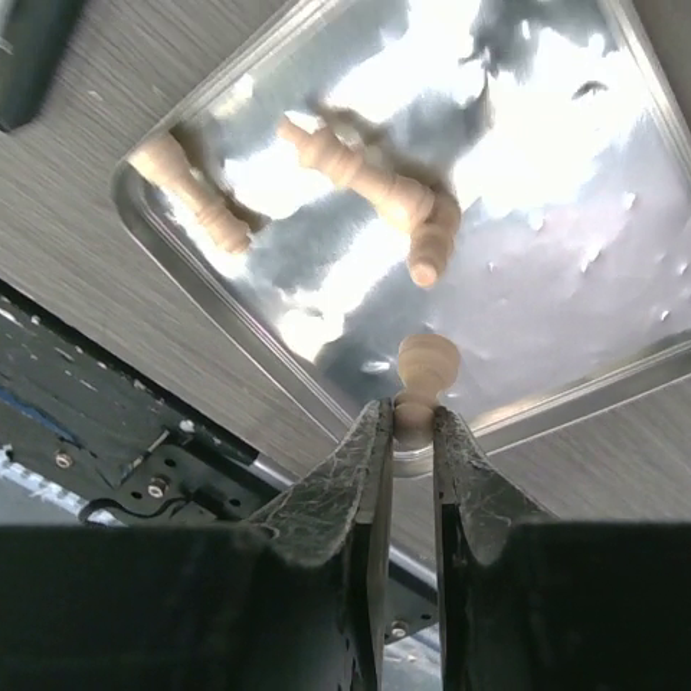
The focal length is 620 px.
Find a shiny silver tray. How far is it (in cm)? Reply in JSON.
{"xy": [500, 94], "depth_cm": 19.9}
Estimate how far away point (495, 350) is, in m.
0.262
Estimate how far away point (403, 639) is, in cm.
40.2
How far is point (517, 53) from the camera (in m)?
0.191
